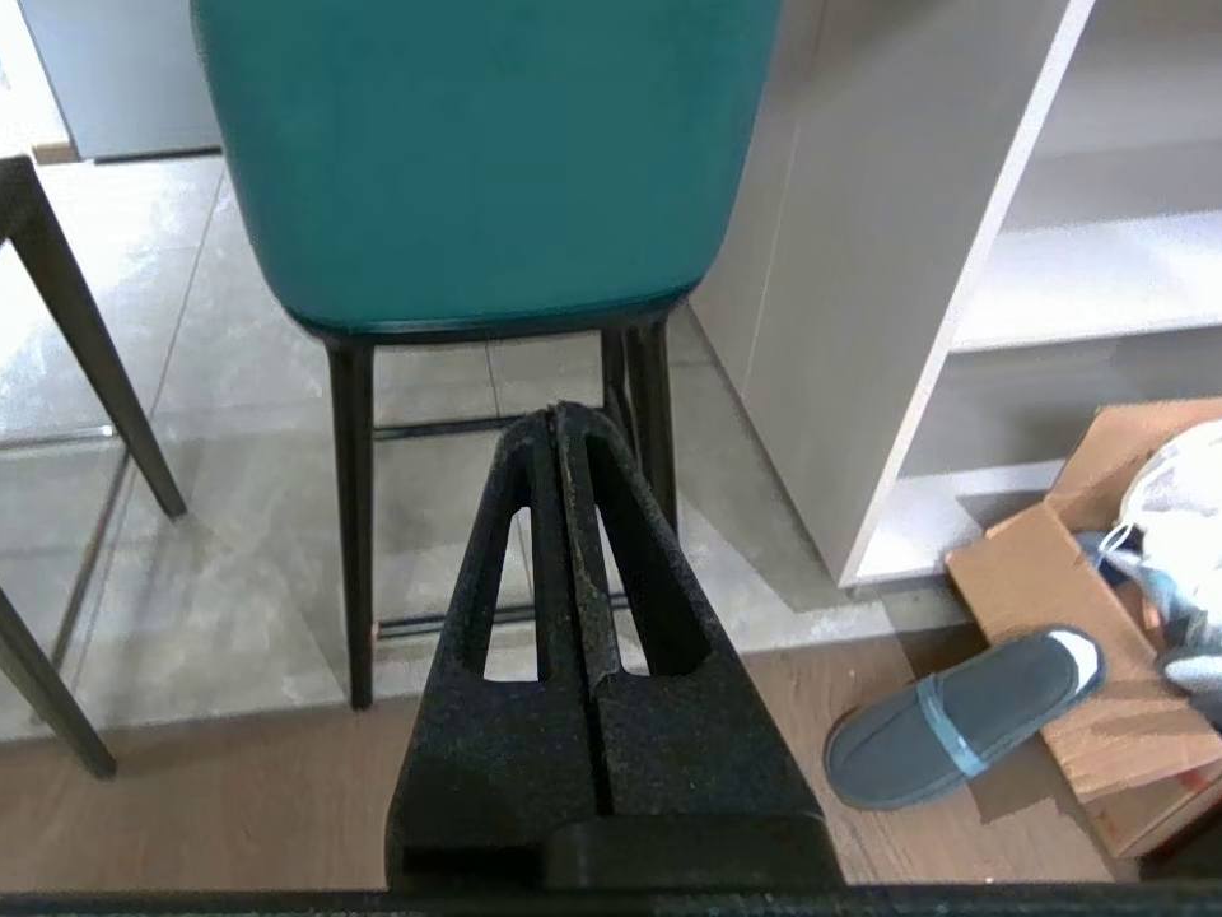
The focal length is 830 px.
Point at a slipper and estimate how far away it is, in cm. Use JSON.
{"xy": [918, 743], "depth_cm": 84.3}
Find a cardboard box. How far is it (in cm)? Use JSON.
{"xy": [1150, 762], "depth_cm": 72.1}
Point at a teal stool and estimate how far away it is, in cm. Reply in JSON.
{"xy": [488, 144], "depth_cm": 51.3}
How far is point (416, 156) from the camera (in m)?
0.516
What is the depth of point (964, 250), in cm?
68.0
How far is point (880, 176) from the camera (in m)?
0.791
